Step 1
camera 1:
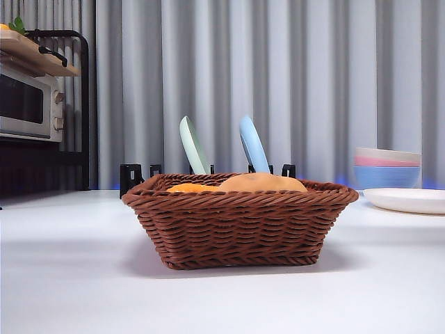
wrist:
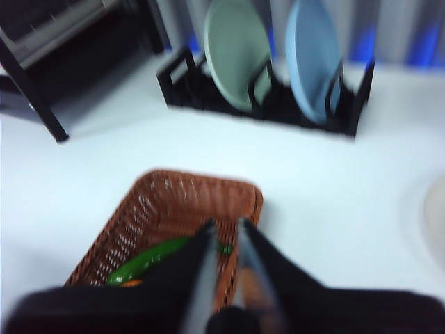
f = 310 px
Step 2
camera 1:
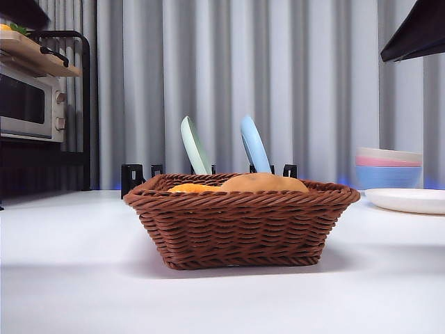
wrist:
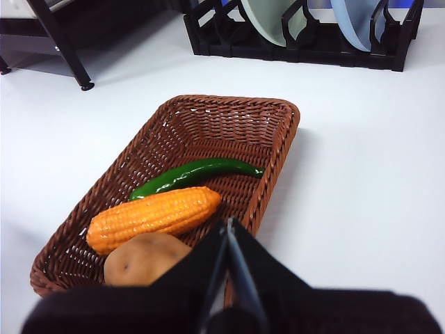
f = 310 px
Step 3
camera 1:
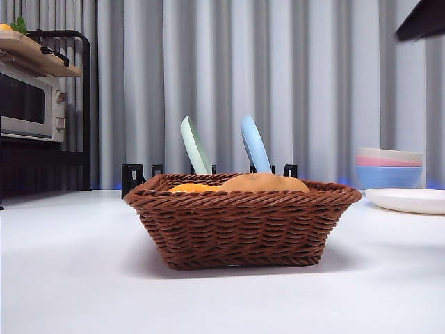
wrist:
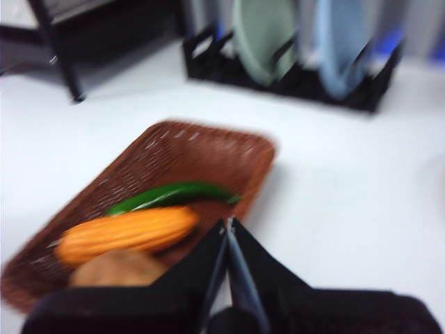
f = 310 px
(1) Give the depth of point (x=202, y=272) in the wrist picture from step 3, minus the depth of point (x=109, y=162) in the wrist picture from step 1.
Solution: -52.6 centimetres
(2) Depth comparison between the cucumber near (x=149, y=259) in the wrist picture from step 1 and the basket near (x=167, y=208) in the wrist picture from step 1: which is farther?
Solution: the basket
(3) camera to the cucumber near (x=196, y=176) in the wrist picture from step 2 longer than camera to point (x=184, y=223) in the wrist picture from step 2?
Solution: yes
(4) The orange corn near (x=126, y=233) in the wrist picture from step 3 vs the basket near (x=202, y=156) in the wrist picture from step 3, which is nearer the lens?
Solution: the orange corn
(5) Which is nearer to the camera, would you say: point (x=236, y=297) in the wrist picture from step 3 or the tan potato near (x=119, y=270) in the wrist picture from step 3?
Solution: point (x=236, y=297) in the wrist picture from step 3
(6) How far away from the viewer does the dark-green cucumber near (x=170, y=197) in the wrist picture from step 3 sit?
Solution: ~38.2 centimetres
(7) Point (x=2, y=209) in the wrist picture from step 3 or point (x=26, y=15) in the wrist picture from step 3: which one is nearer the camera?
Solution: point (x=2, y=209) in the wrist picture from step 3
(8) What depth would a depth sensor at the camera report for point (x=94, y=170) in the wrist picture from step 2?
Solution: ~47.5 centimetres
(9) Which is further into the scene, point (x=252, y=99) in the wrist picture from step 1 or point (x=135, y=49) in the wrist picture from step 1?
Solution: point (x=135, y=49) in the wrist picture from step 1
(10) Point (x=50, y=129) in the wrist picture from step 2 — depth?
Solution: ~59.0 centimetres
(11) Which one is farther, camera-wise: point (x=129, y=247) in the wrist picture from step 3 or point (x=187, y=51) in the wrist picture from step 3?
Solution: point (x=187, y=51) in the wrist picture from step 3
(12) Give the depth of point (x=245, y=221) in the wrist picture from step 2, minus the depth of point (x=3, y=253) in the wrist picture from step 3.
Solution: -11.0 centimetres
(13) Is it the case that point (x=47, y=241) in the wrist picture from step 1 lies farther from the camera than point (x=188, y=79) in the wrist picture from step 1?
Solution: no
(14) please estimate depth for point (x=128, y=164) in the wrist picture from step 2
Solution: ~37.3 centimetres
